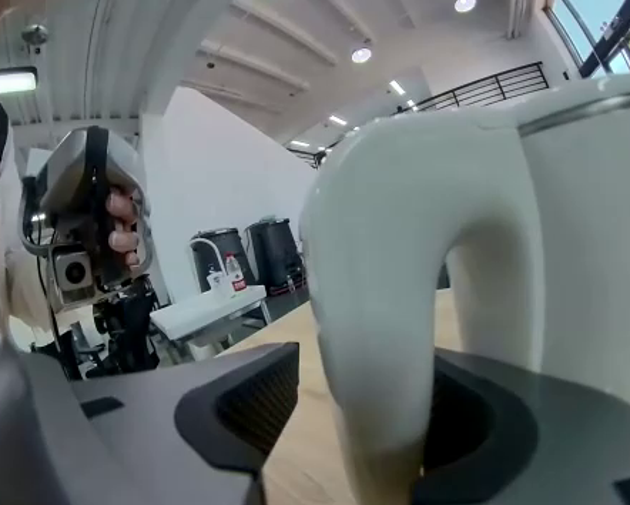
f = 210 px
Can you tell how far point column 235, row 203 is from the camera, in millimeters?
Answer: The camera is 2975 millimeters from point column 235, row 203.
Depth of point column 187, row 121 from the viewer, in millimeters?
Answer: Point column 187, row 121 sits about 2416 millimeters away.
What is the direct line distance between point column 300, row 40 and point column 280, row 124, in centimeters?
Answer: My estimate is 334.0 centimeters.
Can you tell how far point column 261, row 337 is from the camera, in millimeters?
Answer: It's 658 millimeters away.
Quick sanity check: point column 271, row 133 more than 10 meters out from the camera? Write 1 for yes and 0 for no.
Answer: 0
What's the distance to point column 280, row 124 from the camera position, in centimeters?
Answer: I'd say 725.9 centimeters.
